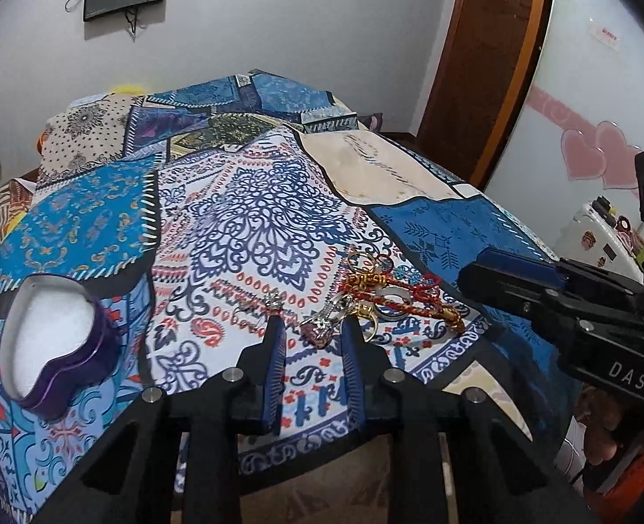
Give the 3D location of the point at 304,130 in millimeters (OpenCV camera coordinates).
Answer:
(-29, -224, 426)

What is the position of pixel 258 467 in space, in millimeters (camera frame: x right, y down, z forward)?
(-23, 76, 77)

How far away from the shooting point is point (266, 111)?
1.849 feet

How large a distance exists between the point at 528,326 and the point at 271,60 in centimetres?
159.2

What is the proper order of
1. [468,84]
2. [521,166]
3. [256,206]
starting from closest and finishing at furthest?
[256,206], [521,166], [468,84]

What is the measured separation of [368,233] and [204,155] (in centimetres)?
21.2

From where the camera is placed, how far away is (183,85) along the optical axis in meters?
1.034

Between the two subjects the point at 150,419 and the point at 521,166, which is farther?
the point at 521,166

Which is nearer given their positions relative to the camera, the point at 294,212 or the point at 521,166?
the point at 294,212

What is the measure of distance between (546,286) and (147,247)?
27.2cm

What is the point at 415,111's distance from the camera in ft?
6.360

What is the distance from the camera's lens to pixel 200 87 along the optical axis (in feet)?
2.029

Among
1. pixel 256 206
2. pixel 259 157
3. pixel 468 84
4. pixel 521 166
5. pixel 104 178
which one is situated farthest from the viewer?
pixel 468 84

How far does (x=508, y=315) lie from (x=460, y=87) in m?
2.023

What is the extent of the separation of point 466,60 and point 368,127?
965 mm

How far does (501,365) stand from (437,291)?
0.062 metres

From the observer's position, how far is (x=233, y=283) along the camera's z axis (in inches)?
5.49

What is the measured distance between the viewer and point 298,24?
3.433ft

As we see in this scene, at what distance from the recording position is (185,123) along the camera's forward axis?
0.505 meters

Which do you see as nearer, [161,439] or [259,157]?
[161,439]

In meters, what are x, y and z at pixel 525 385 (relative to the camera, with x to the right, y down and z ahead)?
(0.098, 0.060, 0.093)

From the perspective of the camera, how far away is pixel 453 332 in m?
0.125

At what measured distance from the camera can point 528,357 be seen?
10.6 centimetres
